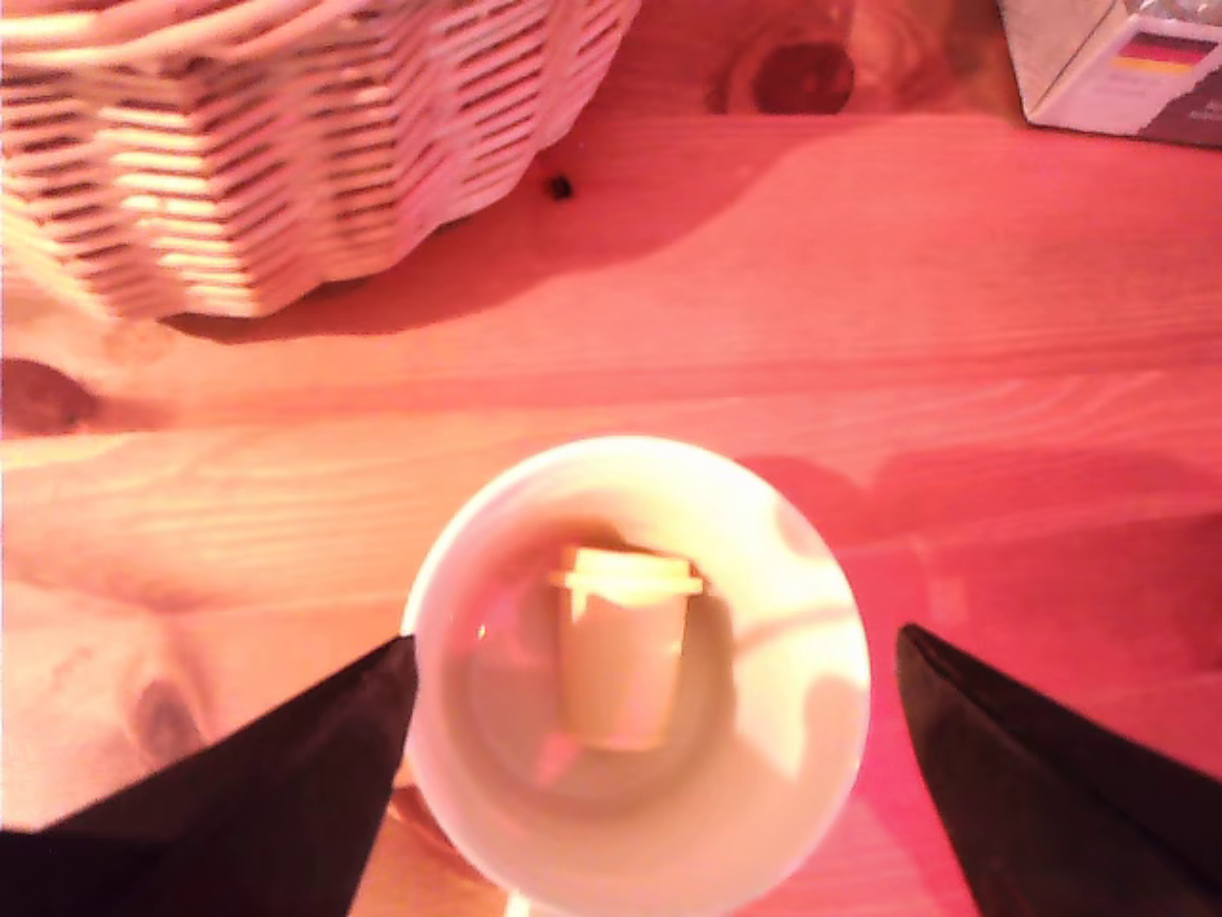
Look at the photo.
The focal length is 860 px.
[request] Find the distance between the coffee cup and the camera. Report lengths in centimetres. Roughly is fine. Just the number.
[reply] 17
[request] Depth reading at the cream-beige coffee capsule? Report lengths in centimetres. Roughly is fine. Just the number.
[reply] 18
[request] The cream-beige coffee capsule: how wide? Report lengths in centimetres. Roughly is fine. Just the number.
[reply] 3
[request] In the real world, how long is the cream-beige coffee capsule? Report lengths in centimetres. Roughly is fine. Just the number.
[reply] 4
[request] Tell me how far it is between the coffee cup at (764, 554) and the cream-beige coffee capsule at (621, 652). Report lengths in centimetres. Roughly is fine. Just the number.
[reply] 4
